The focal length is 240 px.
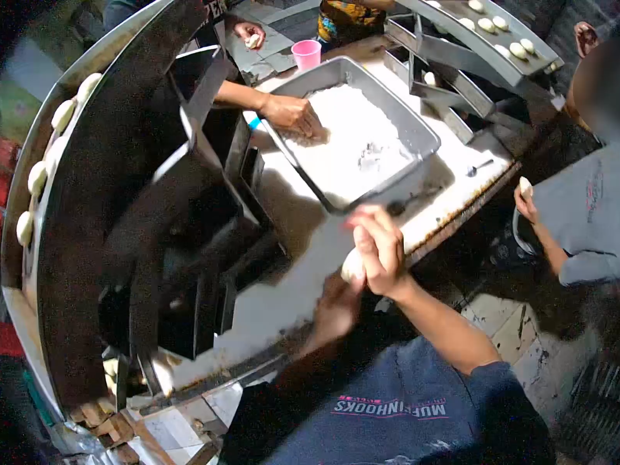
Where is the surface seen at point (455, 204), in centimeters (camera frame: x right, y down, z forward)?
(37.9, -7.4, 53.8)

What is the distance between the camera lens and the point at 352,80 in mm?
581

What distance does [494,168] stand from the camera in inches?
21.05

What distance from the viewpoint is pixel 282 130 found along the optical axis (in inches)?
22.03

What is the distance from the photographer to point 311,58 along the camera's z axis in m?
0.549

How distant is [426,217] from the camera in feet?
1.787

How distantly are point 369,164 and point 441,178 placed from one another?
202 millimetres

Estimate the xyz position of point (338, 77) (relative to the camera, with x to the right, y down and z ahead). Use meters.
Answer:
(0.075, -0.468, 0.605)

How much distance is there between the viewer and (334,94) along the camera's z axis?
59.4 cm

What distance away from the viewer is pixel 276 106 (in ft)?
1.564

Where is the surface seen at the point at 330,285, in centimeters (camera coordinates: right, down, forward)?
(2.7, 7.2, 31.3)

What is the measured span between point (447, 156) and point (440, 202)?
0.147 meters

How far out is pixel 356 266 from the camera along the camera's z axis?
11.60 inches

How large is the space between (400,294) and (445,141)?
1.712 feet

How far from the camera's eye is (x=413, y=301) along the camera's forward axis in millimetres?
306

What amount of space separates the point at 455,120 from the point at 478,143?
10.1 cm
